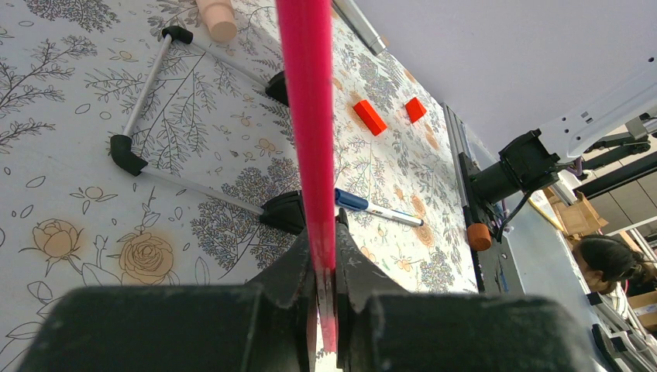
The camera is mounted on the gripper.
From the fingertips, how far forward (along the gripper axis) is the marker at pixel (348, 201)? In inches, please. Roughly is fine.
4 in.
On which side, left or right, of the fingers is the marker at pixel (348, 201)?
Right.
